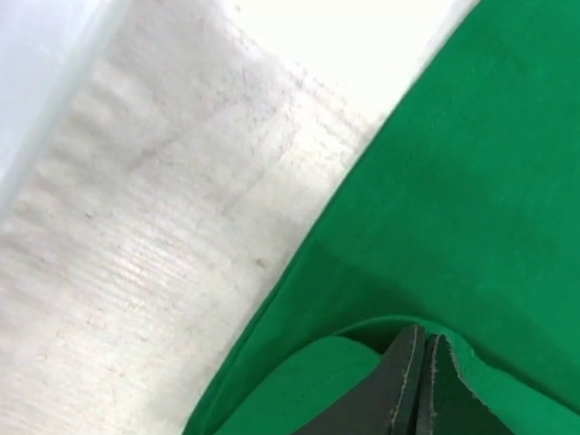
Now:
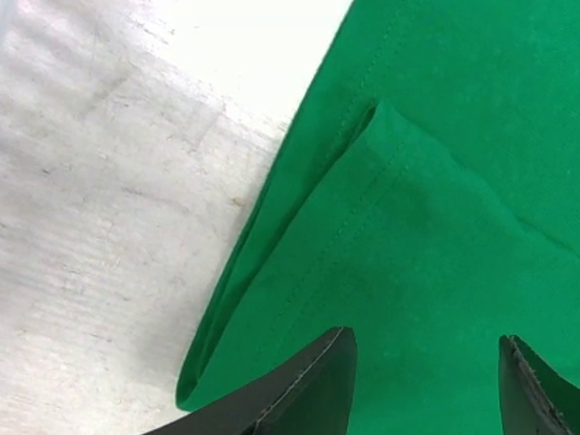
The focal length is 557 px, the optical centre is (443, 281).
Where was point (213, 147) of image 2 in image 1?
[247, 210]
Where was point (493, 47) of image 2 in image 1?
[534, 146]
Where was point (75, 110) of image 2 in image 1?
[124, 165]
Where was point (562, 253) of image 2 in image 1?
[575, 351]
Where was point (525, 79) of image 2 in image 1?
[563, 180]
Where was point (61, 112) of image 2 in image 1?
[112, 165]
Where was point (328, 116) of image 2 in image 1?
[360, 195]
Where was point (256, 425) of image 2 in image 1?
on the gripper
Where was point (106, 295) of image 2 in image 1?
[124, 334]
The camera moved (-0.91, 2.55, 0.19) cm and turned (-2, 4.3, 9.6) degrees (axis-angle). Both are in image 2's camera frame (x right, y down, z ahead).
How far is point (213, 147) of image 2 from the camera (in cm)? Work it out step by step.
In image 1: (247, 210)
Lens distortion: small
Without the rotation = (247, 210) rotated by (2, -4.3, -9.6) degrees = (187, 226)
Disparity in y = 226 - 147 = 79 px
Pixels from centre = 226 - 281 = -55 px
Depth = (focal length * move down - pixels from centre * move ahead) / disparity = (557 * 2.55 - (-55) * 0.19) / 79 = (1420.35 - (-10.45)) / 79 = 1430.8 / 79 = 18.1 cm
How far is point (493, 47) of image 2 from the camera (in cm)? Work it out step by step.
In image 1: (534, 146)
Lens distortion: small
Without the rotation = (534, 146) rotated by (2, -4.3, -9.6) degrees = (467, 117)
Disparity in y = 117 - 47 = 70 px
Pixels from centre = 117 - 281 = -164 px
Depth = (focal length * move down - pixels from centre * move ahead) / disparity = (557 * 2.55 - (-164) * 0.19) / 70 = (1420.35 - (-31.16)) / 70 = 1451.51 / 70 = 20.7 cm
